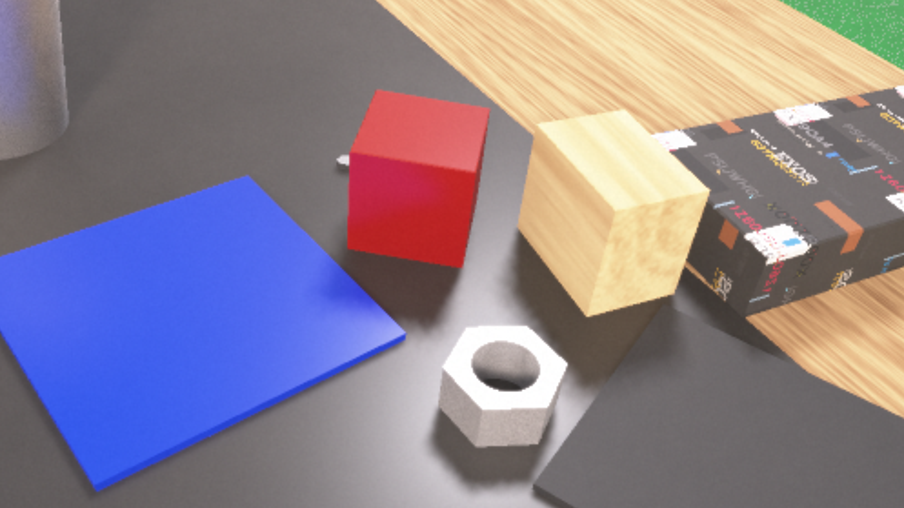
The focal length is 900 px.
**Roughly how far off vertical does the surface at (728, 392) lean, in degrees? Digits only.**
90

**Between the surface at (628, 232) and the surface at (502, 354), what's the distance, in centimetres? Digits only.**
6

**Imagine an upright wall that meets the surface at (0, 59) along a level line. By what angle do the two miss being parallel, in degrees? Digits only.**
6

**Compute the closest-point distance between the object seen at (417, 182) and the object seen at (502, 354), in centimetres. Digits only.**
5

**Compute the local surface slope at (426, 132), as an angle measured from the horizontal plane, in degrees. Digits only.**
0

